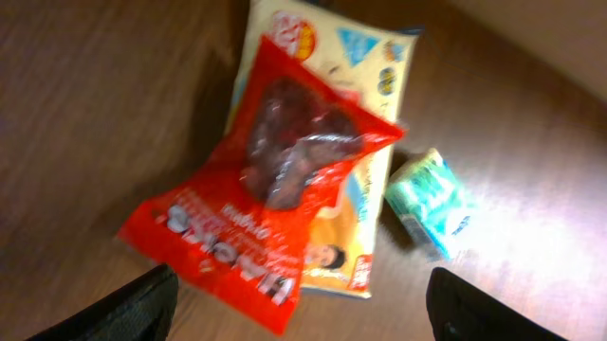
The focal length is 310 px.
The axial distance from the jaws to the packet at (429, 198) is 5.5 inches.
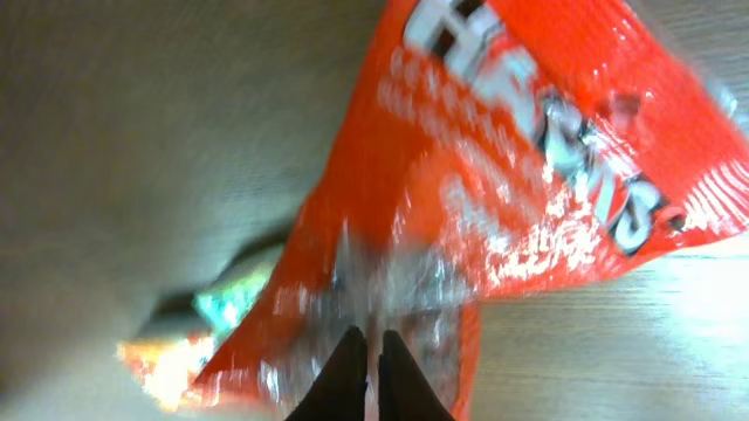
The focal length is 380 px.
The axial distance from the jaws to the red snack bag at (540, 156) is 1.6 inches.
